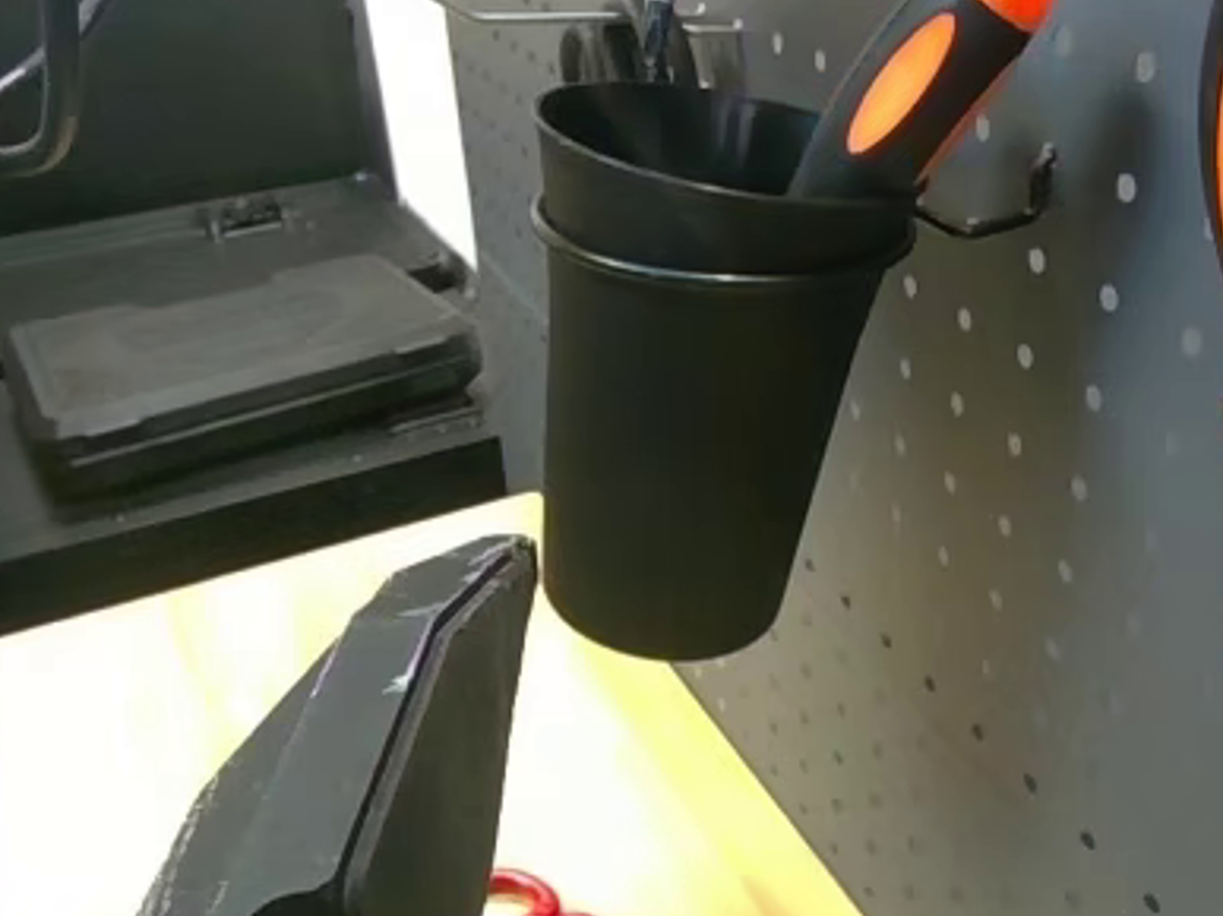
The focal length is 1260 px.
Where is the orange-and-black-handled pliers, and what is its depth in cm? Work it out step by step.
Location: (927, 71)
Edge pixels: (874, 40), (971, 111)
Apparent size = √((971 − 874)² + (111 − 40)²) = 120 px
True size ≈ 2.3 cm
Distance from the camera = focal length × true size ÷ apparent size = 1260 × 2.3 ÷ 120 = 24.1 cm
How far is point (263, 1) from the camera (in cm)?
139.2
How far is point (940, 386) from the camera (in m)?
0.342
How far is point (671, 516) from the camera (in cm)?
27.9
